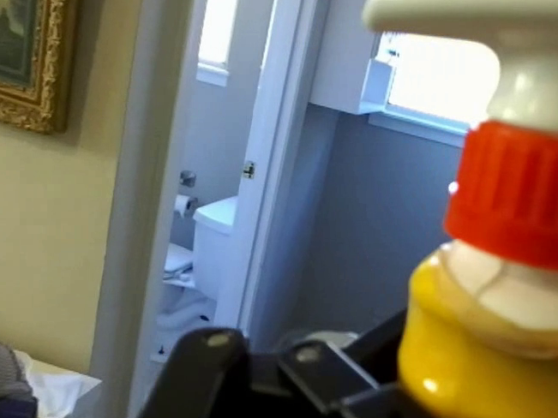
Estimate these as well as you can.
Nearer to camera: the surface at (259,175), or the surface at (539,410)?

surface at (539,410)

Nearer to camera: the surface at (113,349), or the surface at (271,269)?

surface at (113,349)

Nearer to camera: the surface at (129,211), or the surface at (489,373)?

surface at (489,373)

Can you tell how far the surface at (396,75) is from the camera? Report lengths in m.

2.58

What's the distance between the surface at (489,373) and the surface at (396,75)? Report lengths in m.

2.59

